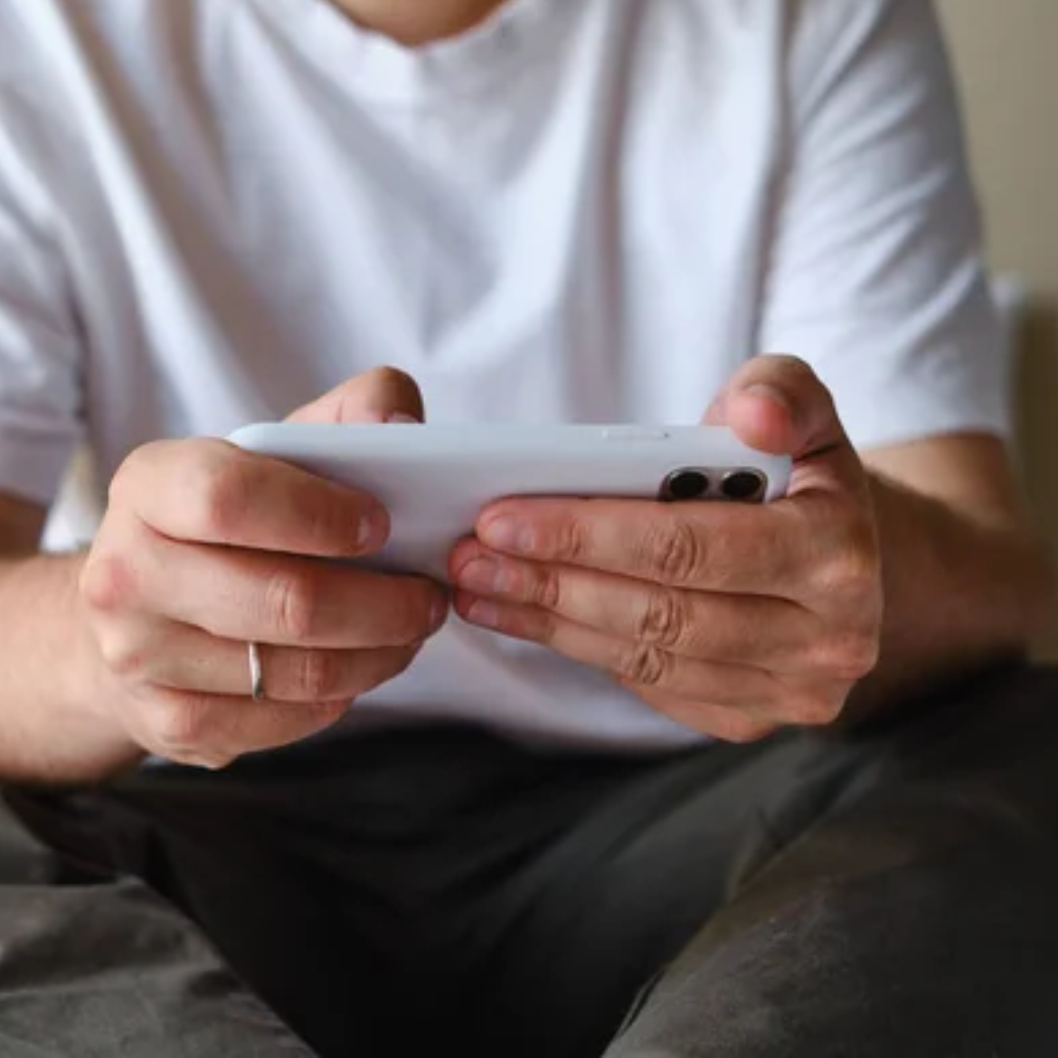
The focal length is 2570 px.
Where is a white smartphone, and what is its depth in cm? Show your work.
Location: (511, 467)
Opposite edges: (240, 446), (788, 467)
Span in pixels = sqrt((788 - 240)^2 + (467 - 446)^2) = 548 px
Real span ≈ 15.0 cm
Depth = focal length * real span / span in pixels = 2570 * 15.0 / 548 = 70.3 cm
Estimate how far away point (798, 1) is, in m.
1.045
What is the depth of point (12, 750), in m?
0.867
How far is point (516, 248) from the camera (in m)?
1.013
